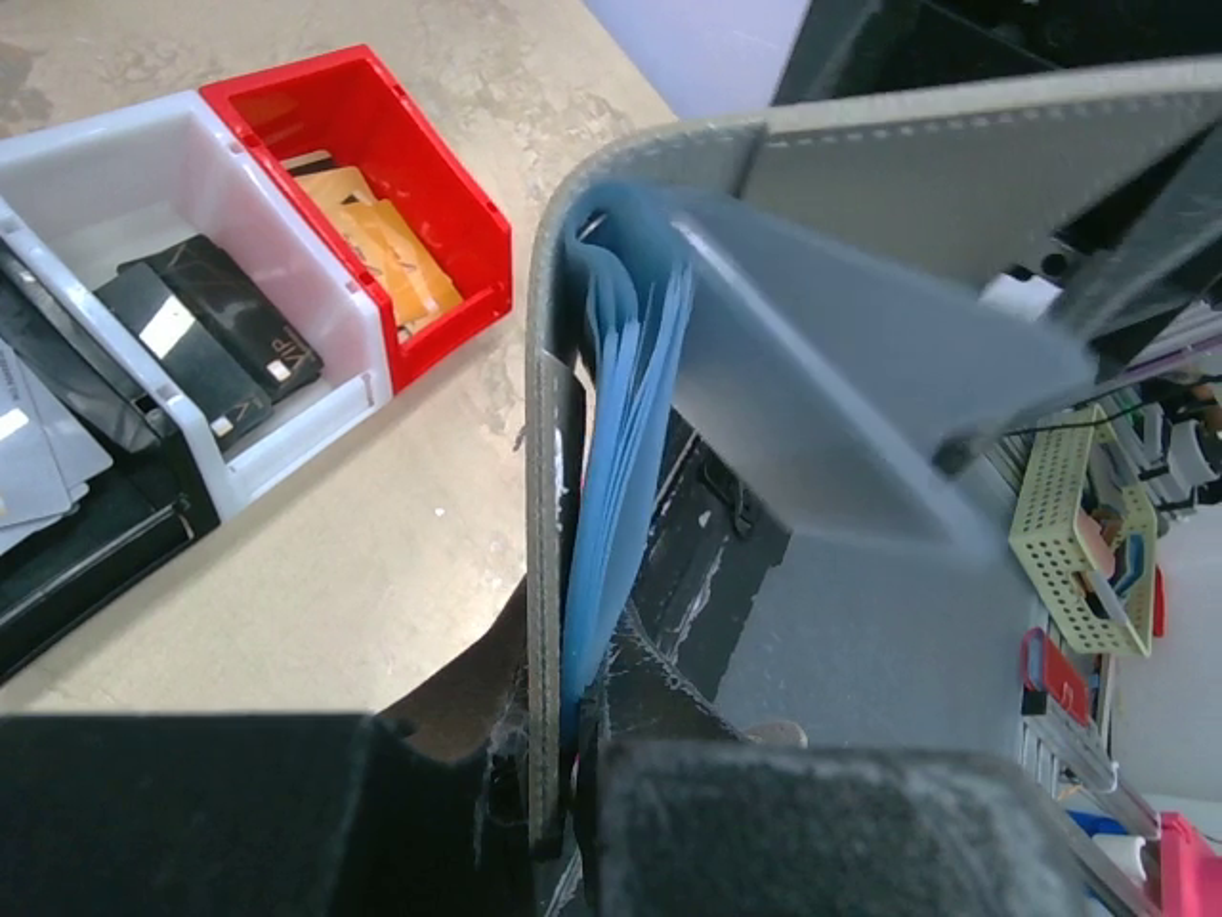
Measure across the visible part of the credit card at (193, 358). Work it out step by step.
Real span: about 10.4 cm
Edges: (121, 272), (252, 429)
Span in pixels = sqrt((252 - 121)^2 + (429 - 272)^2) = 204 px
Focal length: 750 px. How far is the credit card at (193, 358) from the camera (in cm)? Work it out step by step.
Distance = focal length * real span / span in pixels = 750 * 10.4 / 204 = 38.2 cm
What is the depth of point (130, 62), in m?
0.439
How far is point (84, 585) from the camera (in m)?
0.318
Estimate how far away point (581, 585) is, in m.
0.087
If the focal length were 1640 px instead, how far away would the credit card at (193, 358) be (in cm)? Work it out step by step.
Distance = focal length * real span / span in pixels = 1640 * 10.4 / 204 = 83.6 cm
